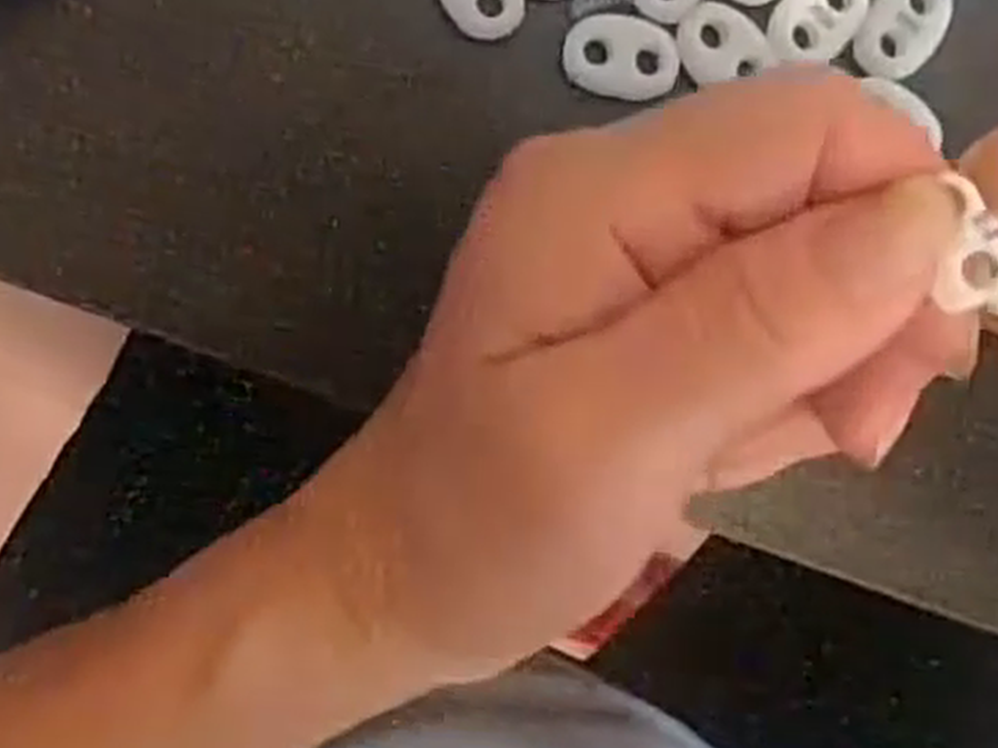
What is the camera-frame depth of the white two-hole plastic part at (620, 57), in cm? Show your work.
Opposite edges: (561, 59), (679, 59)
True size parallel to the image plane ≈ 2.3 cm
Apparent size = 679 - 561 = 118 px
Focal length ≈ 1240 px
Distance from the camera = focal length * true size / apparent size = 1240 * 2.3 / 118 = 24.2 cm
